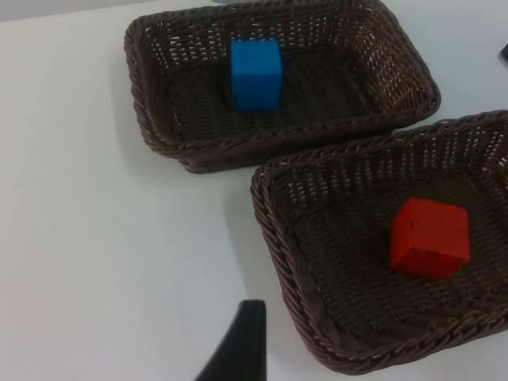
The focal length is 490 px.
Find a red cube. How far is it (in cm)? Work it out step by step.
Pixel: (429, 229)
Edge pixels: (391, 231), (468, 247)
Size in pixels = √((468 - 391)² + (247 - 231)²) = 79 px
Actual size ≈ 6.7 cm
Distance from the camera = focal length · actual size / size in pixels = 490 · 6.7 / 79 = 41.6 cm
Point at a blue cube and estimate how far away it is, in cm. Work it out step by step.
Pixel: (256, 67)
Edge pixels: (256, 40), (256, 109)
Size in pixels = 109 - 40 = 69 px
Actual size ≈ 6.9 cm
Distance from the camera = focal length · actual size / size in pixels = 490 · 6.9 / 69 = 49.0 cm
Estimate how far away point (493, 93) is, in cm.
58.5
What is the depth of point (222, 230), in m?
0.46
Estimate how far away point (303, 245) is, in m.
0.44
